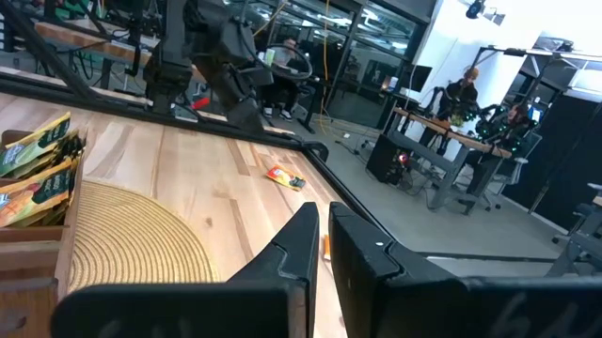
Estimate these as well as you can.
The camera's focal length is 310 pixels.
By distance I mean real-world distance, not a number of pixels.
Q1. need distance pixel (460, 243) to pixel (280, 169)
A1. That's roughly 2.64 m.

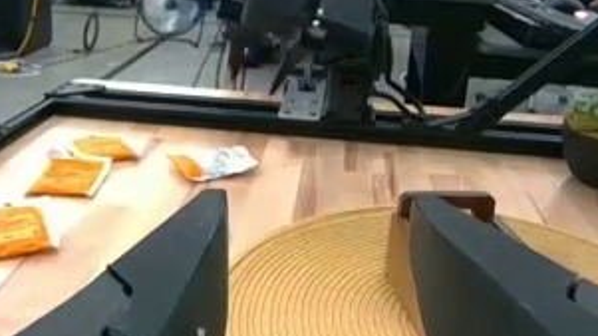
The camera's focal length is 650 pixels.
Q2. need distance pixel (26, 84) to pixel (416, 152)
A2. That's roughly 3.04 m.

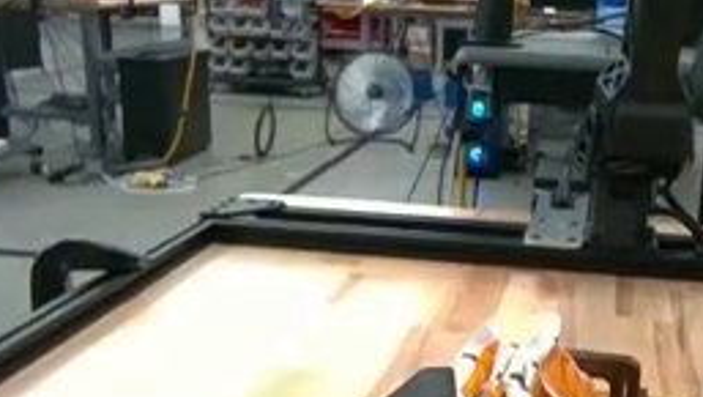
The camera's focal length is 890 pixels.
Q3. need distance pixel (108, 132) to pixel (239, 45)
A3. That's roughly 1.17 m.

